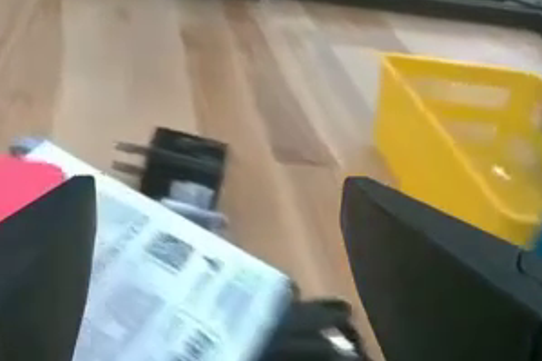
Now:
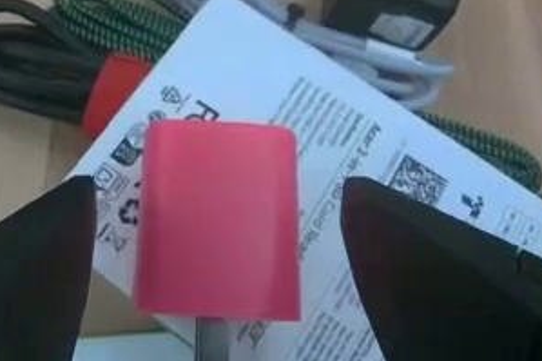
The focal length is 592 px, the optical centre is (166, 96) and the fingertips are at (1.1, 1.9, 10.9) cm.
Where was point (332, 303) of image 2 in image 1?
[100, 319]
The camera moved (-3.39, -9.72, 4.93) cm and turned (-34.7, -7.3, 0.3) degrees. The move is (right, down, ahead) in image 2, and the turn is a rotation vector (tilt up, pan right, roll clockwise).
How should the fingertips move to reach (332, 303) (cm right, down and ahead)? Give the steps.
Same point in image 1: (100, 319)
Lens distortion: small
Corrected for the turn = (100, 319) rotated by (34.7, 7.3, -0.3) degrees = (179, -53)
Shift in y = -53 − 303 = -356 px
Pixels from centre = -53 − 96 = -149 px
Depth = (focal length × move down − pixels from centre × move ahead) ÷ shift = (592 × (-9.72) − (-149) × 4.93) ÷ (-356) = (-5754.24 − (-734.57)) ÷ (-356) = -5019.67 ÷ (-356) = 14.1 cm
Right of the camera = (x − centre x) × depth ÷ focal length = (332 − 166) × 14.1 ÷ 592 = 4.0 cm
Down from the camera = (y − centre y) × depth ÷ focal length = (303 − 96) × 14.1 ÷ 592 = 4.9 cm
From the fingertips = (right, down, depth) − fingertips = (4.0, 4.9, 14.1) − (1.1, 1.9, 10.9) = (2.9, 3.0, 3.2) cm
Between the fingers? no
